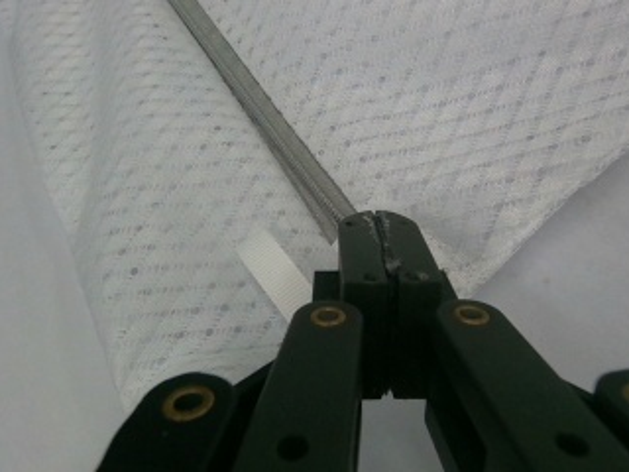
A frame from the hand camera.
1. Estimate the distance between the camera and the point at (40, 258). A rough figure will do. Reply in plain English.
The depth is 149mm.
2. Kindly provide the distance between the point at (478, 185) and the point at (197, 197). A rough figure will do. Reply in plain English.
Around 72mm, point to point.
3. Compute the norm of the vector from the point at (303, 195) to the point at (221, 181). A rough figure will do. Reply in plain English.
Around 24mm, point to point.
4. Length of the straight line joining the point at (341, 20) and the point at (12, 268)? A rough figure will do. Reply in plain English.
Estimated: 138mm.
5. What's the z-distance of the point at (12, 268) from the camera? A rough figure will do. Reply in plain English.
It's roughly 151mm from the lens.
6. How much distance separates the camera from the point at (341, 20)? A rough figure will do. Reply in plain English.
Looks like 143mm.
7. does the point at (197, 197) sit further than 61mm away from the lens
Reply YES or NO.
YES
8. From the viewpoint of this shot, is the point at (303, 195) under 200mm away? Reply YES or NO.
YES
